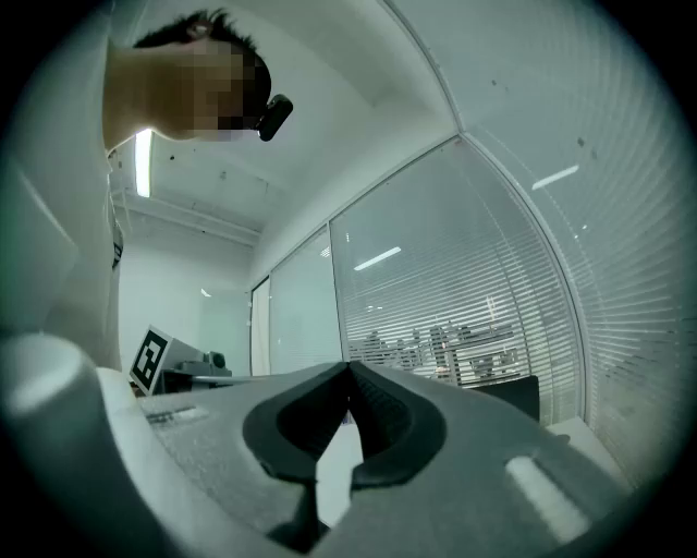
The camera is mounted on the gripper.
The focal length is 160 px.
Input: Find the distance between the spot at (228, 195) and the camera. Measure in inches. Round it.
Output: Close to 76 in.
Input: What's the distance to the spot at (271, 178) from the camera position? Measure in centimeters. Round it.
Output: Roughly 187 cm.
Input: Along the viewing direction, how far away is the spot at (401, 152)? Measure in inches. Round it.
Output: Estimated at 40 in.
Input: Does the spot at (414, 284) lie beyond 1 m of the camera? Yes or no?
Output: no
